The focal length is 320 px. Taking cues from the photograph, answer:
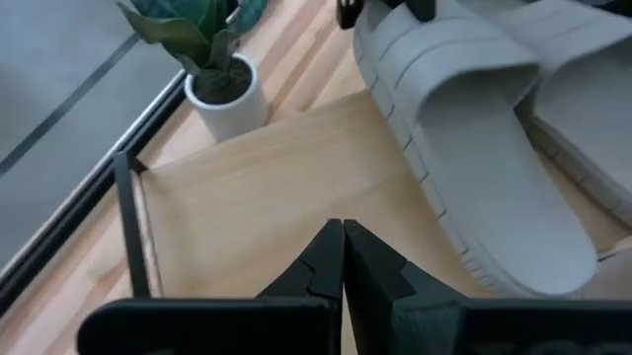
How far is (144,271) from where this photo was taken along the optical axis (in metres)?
0.204

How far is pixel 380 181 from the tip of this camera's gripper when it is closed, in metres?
0.147

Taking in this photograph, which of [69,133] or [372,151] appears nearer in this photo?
[372,151]

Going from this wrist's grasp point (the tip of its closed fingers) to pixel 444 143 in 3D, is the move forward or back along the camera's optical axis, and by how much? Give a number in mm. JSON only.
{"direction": "forward", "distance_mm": 97}

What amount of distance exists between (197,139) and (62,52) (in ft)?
6.944

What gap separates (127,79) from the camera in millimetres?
1783

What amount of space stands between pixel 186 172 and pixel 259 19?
0.171 metres

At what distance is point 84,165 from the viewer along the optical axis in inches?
61.54

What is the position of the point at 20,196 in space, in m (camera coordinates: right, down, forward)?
(-1.420, 0.080, 1.508)

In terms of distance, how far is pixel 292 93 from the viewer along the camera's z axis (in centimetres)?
47.6

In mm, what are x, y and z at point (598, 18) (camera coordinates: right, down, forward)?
(204, -118, 231)

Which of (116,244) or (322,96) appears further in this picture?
(322,96)

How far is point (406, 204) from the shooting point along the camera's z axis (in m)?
0.241

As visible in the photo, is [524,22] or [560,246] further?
[524,22]

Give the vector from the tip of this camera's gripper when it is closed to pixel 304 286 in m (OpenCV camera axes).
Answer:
(-0.013, 0.001, -0.048)

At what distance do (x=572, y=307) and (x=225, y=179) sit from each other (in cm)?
24.6

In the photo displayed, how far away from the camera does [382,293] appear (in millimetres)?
62

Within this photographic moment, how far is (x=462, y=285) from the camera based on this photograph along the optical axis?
21.4 centimetres

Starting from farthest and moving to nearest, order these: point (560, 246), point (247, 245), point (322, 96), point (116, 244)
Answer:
point (322, 96) > point (116, 244) > point (247, 245) > point (560, 246)

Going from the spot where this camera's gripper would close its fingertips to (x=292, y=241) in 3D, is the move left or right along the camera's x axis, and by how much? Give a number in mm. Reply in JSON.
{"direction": "left", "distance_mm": 29}

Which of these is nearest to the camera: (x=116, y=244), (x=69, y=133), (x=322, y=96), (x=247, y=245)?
(x=247, y=245)

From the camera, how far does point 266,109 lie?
44.3 centimetres

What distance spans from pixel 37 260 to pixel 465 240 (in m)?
0.464

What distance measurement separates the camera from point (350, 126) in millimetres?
272

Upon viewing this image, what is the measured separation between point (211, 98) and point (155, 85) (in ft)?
5.295

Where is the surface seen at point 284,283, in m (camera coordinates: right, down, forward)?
(-0.006, 0.020, 0.062)

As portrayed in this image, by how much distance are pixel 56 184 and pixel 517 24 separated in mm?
1913
